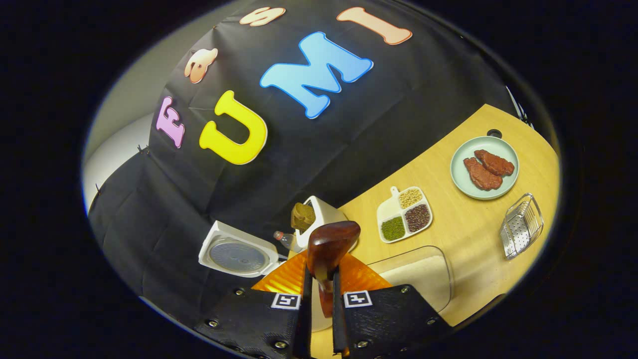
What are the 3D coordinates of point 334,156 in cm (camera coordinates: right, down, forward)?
(5.6, -11.4, 60.4)

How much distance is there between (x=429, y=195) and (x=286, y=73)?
2.098 feet

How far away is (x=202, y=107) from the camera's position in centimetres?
51.0

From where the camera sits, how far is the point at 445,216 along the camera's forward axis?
279mm

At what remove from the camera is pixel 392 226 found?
38.8cm

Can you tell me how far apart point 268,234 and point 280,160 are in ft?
1.661

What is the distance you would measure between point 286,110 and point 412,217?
565 millimetres

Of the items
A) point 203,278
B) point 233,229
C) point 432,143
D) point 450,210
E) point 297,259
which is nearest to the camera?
point 297,259

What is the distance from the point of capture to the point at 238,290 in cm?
6.2

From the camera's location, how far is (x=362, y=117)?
0.504 meters

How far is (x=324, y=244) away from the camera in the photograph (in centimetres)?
8.2

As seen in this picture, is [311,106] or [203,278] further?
[203,278]

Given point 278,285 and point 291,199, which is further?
point 291,199

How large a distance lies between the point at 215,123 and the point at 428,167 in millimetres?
839

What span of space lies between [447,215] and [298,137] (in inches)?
21.91

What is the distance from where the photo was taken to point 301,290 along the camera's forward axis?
0.076m

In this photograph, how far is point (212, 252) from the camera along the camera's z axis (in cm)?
34.3

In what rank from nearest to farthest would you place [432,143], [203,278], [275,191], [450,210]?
[450,210]
[432,143]
[275,191]
[203,278]

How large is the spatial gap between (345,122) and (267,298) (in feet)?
1.879

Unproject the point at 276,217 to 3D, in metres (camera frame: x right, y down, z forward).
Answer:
(-0.224, 0.203, 0.794)

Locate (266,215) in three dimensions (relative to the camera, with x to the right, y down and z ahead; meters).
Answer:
(-0.278, 0.193, 0.790)

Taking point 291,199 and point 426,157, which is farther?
point 291,199

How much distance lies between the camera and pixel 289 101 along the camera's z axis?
502 mm
